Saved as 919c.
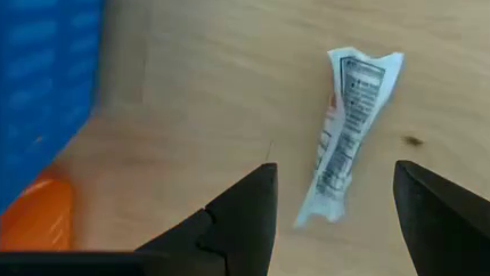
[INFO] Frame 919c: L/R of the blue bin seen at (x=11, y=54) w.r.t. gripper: left
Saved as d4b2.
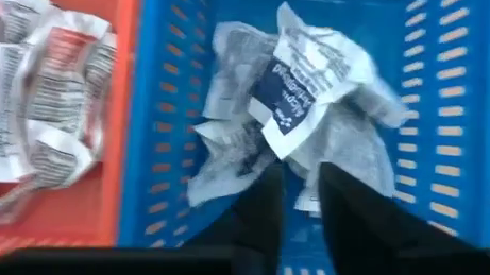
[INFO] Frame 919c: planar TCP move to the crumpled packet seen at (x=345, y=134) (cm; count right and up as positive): 0.5, 0.8
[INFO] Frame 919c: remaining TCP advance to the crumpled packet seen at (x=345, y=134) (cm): 1.2
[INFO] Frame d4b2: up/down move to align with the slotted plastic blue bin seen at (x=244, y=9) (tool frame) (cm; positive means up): 4.7
